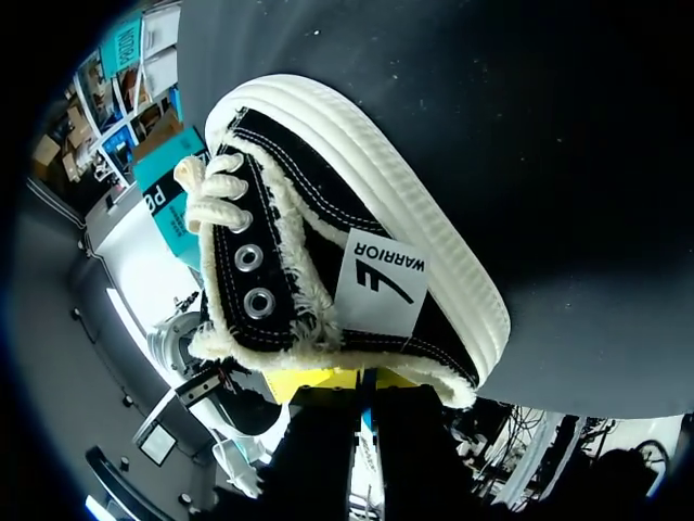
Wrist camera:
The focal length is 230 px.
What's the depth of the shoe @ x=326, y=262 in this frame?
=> 8.8 centimeters
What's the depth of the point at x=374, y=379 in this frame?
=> 8.9 centimeters
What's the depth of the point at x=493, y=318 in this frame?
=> 10.1 centimeters
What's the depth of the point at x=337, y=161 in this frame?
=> 8.6 centimeters
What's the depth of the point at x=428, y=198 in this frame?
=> 9.8 centimeters
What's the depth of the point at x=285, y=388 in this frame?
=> 11.4 centimeters
